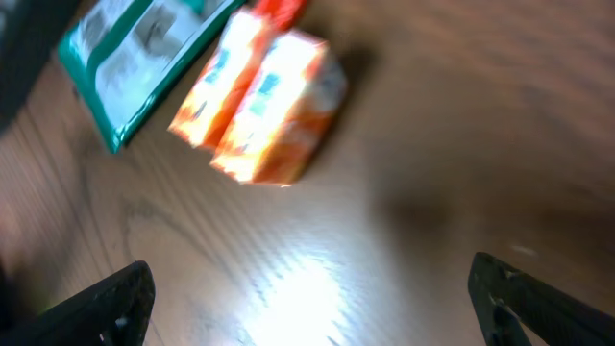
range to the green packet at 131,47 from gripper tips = 25 centimetres
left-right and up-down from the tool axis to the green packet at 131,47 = 14 centimetres to the left / 6 centimetres up
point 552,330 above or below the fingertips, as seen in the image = below
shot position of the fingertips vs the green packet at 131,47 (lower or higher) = lower
